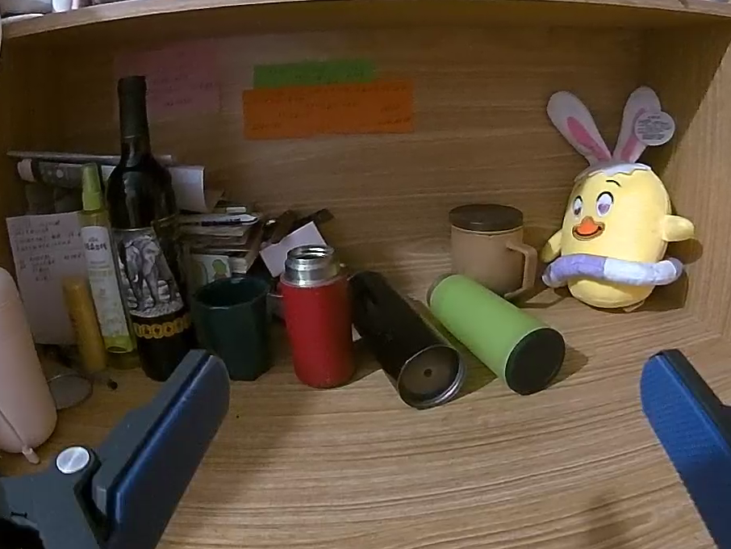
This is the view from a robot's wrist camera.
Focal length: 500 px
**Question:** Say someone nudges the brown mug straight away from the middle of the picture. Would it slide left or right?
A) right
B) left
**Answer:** A) right

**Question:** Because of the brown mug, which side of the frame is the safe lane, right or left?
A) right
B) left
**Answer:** B) left

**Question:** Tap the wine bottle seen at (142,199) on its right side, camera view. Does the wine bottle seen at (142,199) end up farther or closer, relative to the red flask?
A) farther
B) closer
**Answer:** A) farther

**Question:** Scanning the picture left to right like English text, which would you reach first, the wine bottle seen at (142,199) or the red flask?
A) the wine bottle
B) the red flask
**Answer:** A) the wine bottle

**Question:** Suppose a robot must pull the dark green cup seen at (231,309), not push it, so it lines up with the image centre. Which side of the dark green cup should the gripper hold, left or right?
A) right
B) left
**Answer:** A) right

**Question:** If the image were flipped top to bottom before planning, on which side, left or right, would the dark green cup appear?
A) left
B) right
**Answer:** A) left

